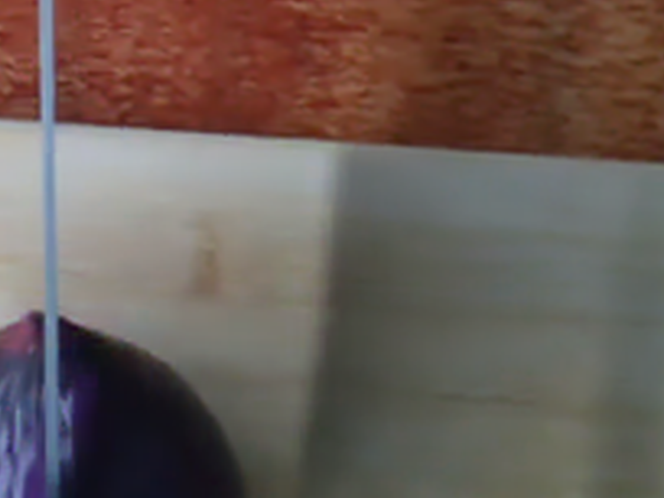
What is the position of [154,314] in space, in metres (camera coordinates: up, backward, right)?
(-0.016, -0.351, -0.042)

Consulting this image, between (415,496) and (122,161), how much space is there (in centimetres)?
10.6

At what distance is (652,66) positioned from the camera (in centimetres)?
38.3

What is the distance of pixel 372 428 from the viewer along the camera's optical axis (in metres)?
0.360

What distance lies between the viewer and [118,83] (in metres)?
0.364

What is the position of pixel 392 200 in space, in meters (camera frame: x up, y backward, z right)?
(0.012, -0.358, 0.014)

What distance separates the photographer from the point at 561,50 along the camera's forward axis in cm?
38.0

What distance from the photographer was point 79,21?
36.2 cm

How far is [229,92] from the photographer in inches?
14.50

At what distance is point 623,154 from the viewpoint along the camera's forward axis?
0.383m

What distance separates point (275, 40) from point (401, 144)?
0.135 ft

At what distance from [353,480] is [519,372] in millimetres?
47

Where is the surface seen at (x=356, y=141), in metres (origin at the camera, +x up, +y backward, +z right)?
(0.027, -0.373, 0.006)

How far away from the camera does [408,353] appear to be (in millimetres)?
360

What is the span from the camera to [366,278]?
35.8cm
